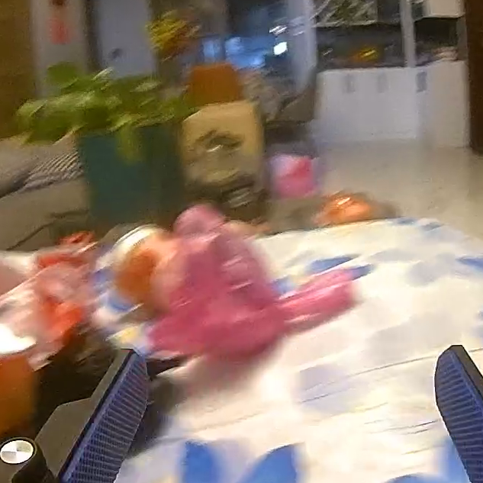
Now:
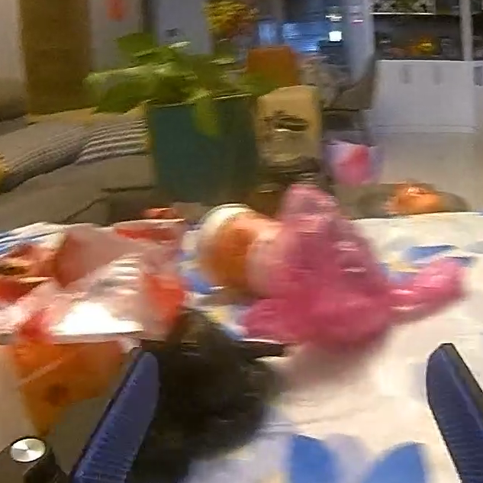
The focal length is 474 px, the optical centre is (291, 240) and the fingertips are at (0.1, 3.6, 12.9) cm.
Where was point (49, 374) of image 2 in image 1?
out of view
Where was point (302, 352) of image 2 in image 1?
[199, 363]
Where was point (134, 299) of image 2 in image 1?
[31, 321]
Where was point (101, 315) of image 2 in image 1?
[5, 336]
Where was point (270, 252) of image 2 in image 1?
[169, 272]
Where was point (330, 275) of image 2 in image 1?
[217, 292]
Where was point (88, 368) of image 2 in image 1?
[2, 384]
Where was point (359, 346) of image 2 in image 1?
[252, 356]
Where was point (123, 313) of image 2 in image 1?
[24, 334]
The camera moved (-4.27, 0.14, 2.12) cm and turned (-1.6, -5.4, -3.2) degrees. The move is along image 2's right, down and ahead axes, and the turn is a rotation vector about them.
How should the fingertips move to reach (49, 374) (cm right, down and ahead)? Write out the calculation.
Match in image 1: out of view, so can't triangulate
Estimated depth ≈ 20.7 cm
Right of the camera ≈ -12.1 cm
Down from the camera ≈ 6.7 cm
From the fingertips = (right, down, depth) − fingertips = (-12.1, 6.7, 20.7) − (0.1, 3.6, 12.9) = (-12.2, 3.1, 7.8) cm
Would closing now pinch that exact spot? no
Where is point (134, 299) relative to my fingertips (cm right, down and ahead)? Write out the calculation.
Match in image 1: (31, 321)
Lens distortion: too large to triangulate
Estimated depth ≈ 19.3 cm
Right of the camera ≈ -6.7 cm
Down from the camera ≈ 2.6 cm
From the fingertips = (right, down, depth) − fingertips = (-6.7, 2.6, 19.3) − (0.1, 3.6, 12.9) = (-6.8, -1.0, 6.4) cm
Would closing now pinch that exact spot? no
